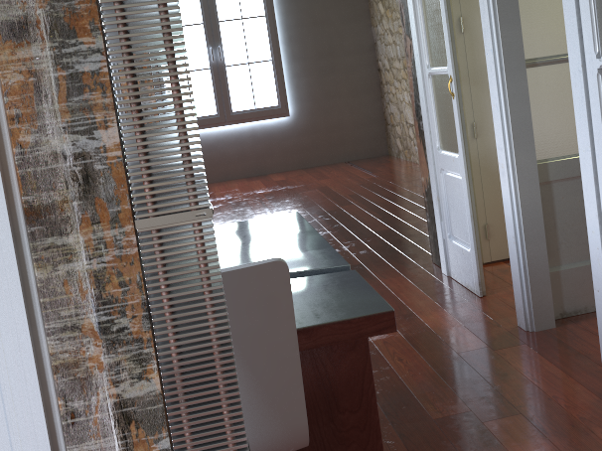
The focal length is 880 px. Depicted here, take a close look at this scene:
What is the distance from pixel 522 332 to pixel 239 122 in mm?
7426

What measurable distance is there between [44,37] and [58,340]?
449 mm

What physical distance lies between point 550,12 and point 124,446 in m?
2.99

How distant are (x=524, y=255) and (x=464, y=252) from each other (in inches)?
32.4

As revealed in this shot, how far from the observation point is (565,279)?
3.93 meters

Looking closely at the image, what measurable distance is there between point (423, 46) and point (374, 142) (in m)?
6.61

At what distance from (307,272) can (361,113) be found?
8.61 m

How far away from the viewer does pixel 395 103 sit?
34.5 ft

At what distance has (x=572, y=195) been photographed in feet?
12.8

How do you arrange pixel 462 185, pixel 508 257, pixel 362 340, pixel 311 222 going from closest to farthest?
pixel 362 340 → pixel 462 185 → pixel 508 257 → pixel 311 222

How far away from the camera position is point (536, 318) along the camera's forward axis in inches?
151

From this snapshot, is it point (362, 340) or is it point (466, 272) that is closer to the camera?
point (362, 340)

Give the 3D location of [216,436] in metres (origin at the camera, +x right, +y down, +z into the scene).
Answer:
(-0.13, 0.32, 1.40)

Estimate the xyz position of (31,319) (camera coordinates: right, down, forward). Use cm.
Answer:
(-40, 14, 137)

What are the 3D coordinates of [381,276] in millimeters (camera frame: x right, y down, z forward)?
(479, 299, 5203)

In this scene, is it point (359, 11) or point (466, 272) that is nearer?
point (466, 272)

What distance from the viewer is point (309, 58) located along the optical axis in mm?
10987

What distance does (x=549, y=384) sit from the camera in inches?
128

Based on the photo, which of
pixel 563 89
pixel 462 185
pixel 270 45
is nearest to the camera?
pixel 563 89

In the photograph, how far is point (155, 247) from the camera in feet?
4.38

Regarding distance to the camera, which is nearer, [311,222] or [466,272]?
[466,272]

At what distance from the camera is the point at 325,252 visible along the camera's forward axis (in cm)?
296

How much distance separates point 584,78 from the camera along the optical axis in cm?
287
